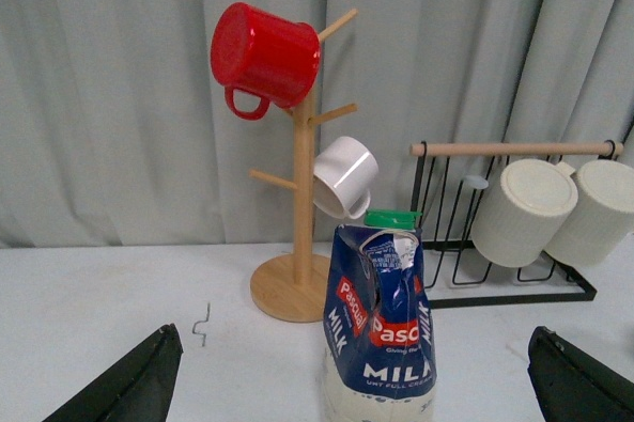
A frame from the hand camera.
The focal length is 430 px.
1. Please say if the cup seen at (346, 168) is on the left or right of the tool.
right
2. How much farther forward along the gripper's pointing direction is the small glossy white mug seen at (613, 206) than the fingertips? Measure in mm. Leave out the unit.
290
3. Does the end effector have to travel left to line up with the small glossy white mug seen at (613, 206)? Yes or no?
no
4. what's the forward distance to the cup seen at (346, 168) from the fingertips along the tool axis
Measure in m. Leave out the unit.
0.35
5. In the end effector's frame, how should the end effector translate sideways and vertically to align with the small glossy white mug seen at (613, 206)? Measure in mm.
right: 284, then down: 106
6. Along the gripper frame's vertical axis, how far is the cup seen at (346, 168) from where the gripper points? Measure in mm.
down: 92
